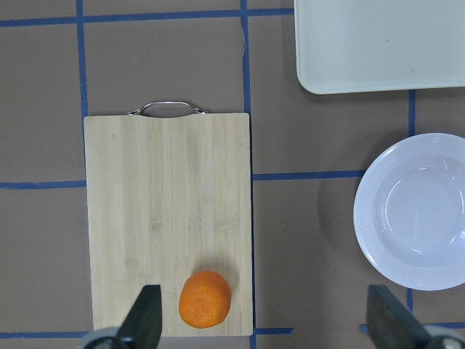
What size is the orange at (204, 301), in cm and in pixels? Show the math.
Actual size ≈ 7.5 cm
Edge pixels: (196, 327), (214, 272)
Size in the image = √((214 - 196)² + (327 - 272)²) = 58 px
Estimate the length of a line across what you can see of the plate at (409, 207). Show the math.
Actual size ≈ 21.7 cm
Edge pixels: (409, 138), (409, 287)
Size in the image = 287 - 138 = 149 px
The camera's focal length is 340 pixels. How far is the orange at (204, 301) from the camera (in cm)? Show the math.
Depth = focal length × actual size / size in the image = 340 × 7.5 / 58 = 44.0 cm
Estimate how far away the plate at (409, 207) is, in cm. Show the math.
Depth = focal length × actual size / size in the image = 340 × 21.7 / 149 = 49.5 cm
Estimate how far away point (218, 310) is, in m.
0.450
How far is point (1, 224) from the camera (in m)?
0.522
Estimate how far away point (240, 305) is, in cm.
51.7
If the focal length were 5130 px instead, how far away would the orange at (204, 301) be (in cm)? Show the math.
Depth = focal length × actual size / size in the image = 5130 × 7.5 / 58 = 663.4 cm
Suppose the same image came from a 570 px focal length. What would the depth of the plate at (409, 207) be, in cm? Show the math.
Depth = focal length × actual size / size in the image = 570 × 21.7 / 149 = 83.0 cm
